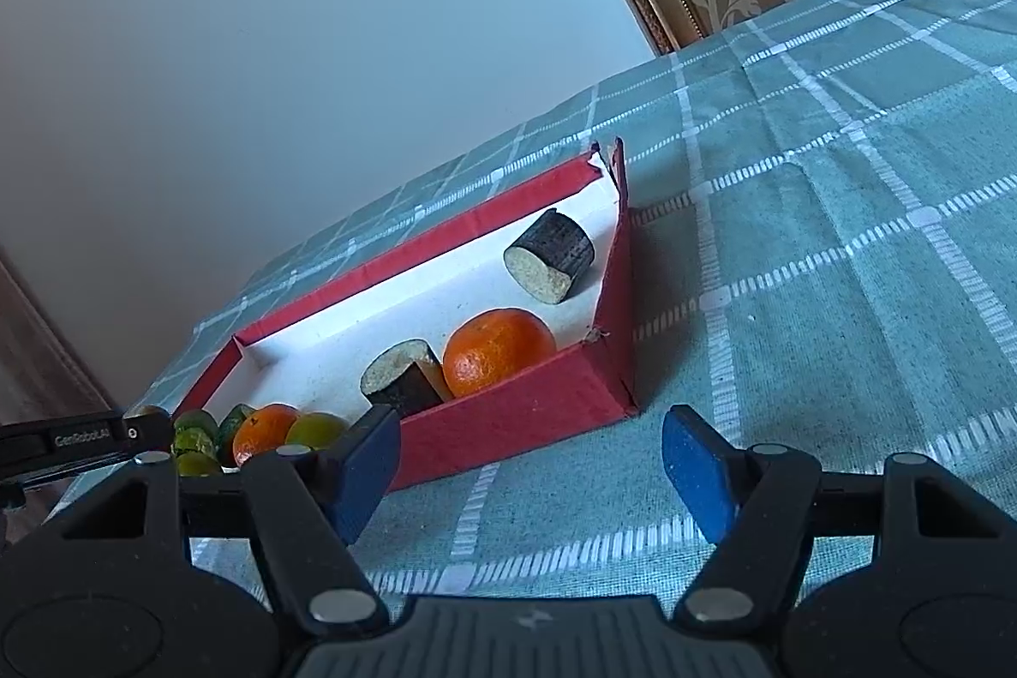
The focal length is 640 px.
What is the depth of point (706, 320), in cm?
23.5
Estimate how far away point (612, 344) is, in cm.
21.7
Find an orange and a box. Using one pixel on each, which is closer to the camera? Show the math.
Orange: pixel (503, 341), depth ≈ 24.0 cm
Box: pixel (308, 352), depth ≈ 43.5 cm
Comparison: 24.0 < 43.5
Closer to the camera: orange
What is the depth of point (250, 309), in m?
0.694
